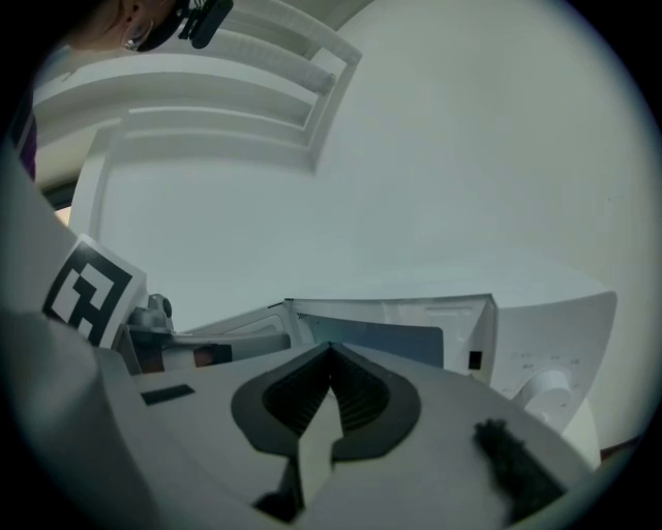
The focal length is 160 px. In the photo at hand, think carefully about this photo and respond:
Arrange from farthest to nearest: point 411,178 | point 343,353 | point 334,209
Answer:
point 334,209 → point 411,178 → point 343,353

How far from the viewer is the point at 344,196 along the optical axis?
636mm

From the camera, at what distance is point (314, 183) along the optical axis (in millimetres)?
772

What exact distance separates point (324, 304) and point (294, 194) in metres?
0.61

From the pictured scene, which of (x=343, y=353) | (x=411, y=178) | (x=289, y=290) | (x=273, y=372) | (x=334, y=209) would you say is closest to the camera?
(x=273, y=372)

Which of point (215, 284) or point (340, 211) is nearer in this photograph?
point (215, 284)

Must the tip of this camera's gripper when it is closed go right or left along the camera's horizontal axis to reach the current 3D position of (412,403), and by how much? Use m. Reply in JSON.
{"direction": "right", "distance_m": 0.036}

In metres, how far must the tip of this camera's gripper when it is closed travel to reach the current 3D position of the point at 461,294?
0.12

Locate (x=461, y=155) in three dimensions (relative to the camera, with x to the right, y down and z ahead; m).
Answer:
(0.353, -0.302, 0.303)

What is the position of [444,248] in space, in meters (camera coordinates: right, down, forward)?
(0.317, -0.048, 0.390)

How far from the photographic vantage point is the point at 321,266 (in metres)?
0.70

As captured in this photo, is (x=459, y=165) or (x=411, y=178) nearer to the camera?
(x=459, y=165)

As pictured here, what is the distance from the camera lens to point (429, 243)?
0.42 meters

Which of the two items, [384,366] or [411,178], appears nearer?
[384,366]

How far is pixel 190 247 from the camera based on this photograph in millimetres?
394

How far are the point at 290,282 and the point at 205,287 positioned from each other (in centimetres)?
29.8

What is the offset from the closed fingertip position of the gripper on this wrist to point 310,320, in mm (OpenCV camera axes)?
(-45, 74, 245)

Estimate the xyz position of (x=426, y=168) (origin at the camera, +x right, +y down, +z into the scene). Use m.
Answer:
(0.281, -0.293, 0.384)

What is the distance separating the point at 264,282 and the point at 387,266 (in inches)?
17.40

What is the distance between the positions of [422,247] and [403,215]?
0.390 ft

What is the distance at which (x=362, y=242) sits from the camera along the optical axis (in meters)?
0.60

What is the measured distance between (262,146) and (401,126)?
62.0cm

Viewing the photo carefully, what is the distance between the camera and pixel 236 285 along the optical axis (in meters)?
0.47

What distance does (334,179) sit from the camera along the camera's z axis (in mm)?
670

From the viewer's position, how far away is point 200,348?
0.07 meters

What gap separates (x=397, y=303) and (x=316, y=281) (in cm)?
53.6

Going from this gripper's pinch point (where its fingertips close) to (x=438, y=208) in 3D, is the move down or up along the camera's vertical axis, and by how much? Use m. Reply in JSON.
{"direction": "up", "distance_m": 0.217}
